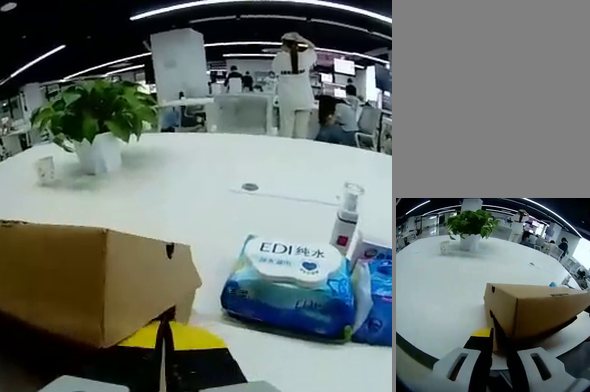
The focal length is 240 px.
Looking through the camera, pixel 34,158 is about 109.6cm away.
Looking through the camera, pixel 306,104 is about 238.9cm away.
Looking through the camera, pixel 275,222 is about 40.6cm away.
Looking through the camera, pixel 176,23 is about 433.3cm away.
